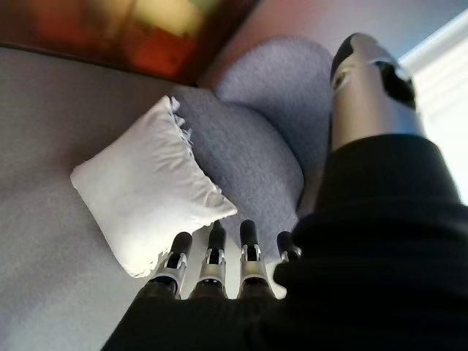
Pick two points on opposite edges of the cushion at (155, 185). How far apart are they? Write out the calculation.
Actual size ≈ 32.5 cm
Edges: (99, 225), (193, 159)
Apparent size = √((193 − 99)² + (225 − 159)²) = 115 px
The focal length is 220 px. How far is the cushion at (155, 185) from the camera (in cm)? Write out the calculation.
Depth = focal length × actual size ÷ apparent size = 220 × 32.5 ÷ 115 = 62.2 cm
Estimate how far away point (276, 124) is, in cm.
111.8
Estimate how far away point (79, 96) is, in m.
0.898
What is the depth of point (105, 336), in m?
0.569
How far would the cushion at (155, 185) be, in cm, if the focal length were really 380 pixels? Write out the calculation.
Depth = focal length × actual size ÷ apparent size = 380 × 32.5 ÷ 115 = 107.4 cm
